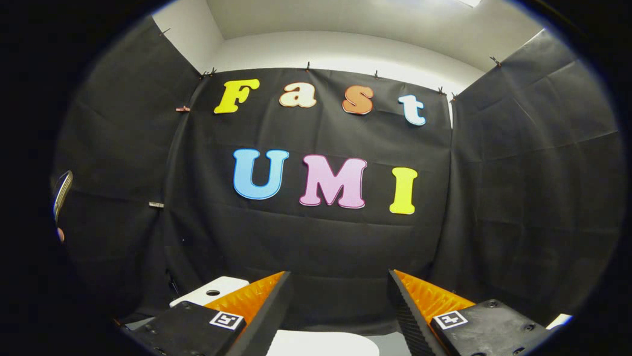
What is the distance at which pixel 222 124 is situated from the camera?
117.1 centimetres

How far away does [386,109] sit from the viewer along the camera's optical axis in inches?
46.95

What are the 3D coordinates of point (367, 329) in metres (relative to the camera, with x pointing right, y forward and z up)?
(0.293, 0.891, -1.131)

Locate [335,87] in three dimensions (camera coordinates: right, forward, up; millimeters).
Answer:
(113, 1234, 722)

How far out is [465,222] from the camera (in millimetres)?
843

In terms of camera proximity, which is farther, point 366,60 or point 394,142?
point 366,60

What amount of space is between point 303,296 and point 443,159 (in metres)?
1.307

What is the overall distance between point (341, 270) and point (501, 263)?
2.796 ft

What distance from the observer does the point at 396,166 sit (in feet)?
3.582

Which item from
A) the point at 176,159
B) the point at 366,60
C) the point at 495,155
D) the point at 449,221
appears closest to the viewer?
the point at 495,155

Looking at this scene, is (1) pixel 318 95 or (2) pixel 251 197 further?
(1) pixel 318 95

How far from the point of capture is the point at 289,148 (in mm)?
1125

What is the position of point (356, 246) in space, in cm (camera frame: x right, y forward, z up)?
(20.8, 98.4, -41.9)

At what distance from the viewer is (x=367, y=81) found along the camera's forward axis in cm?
125.3

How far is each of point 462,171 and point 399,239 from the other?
2.013 feet

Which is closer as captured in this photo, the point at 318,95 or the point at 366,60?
the point at 318,95

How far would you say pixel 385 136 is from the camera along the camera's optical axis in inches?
45.10

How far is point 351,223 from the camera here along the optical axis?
1011 millimetres

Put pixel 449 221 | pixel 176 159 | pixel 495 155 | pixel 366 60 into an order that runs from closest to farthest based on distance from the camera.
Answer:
pixel 495 155 < pixel 449 221 < pixel 176 159 < pixel 366 60

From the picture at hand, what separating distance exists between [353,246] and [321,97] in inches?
42.43

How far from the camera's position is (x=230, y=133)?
3.785 feet

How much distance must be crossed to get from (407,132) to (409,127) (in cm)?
5.1

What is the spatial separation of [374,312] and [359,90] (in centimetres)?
169.4
